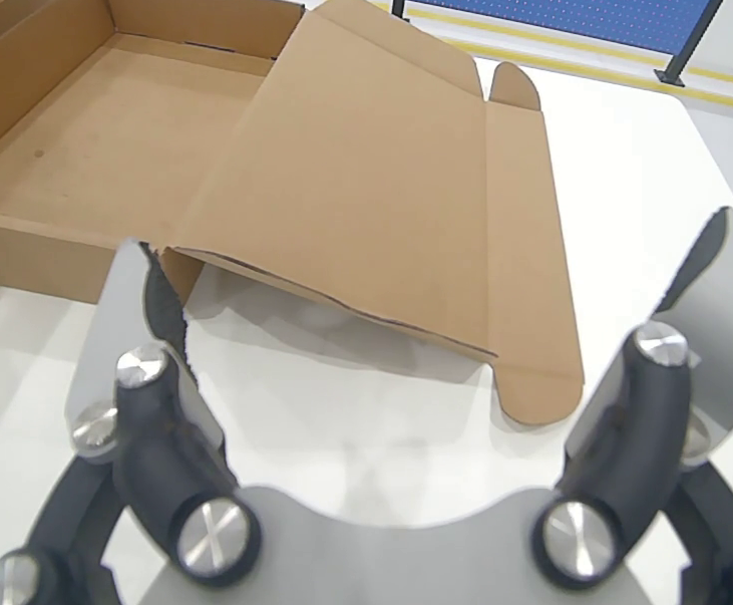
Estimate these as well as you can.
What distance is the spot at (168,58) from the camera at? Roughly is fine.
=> Roughly 466 mm from the viewpoint.
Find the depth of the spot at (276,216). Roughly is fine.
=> I'd say 292 mm.
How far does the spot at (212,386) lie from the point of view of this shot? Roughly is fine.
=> 297 mm.
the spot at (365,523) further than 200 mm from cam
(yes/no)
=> yes
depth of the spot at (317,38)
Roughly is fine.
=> Looks like 408 mm.
